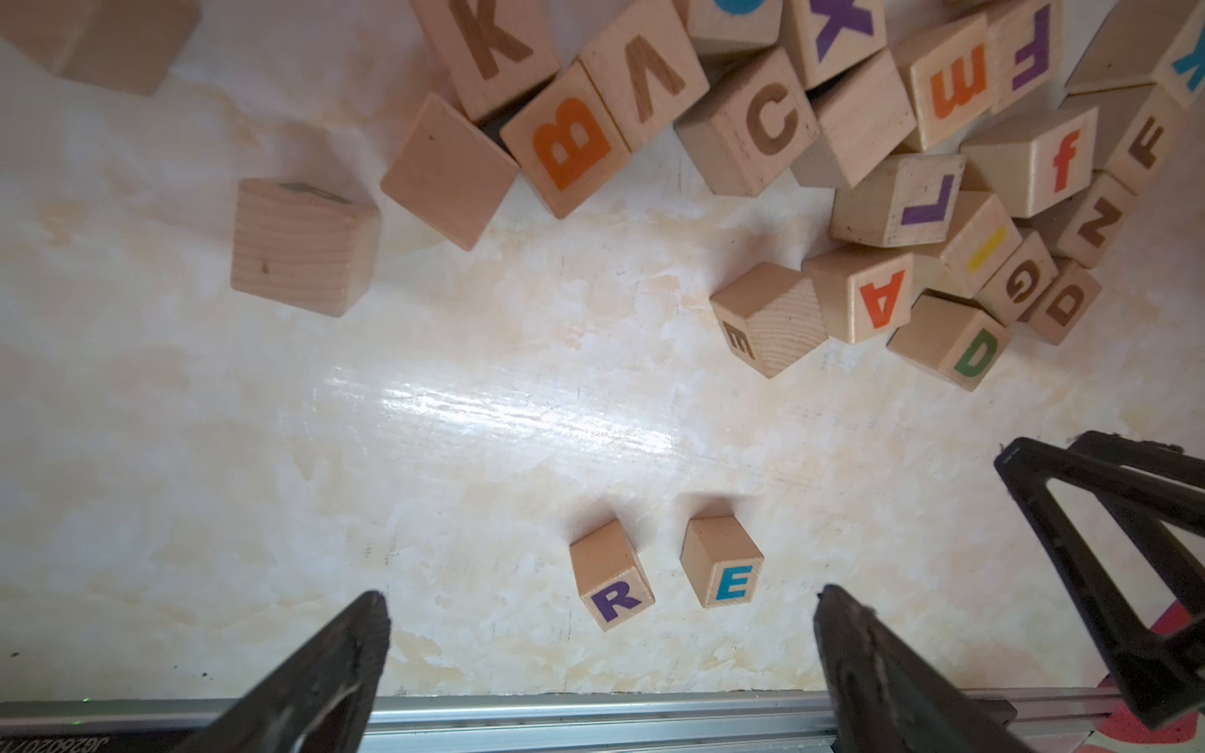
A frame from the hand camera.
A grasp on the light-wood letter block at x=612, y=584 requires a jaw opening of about 1.2 inches.
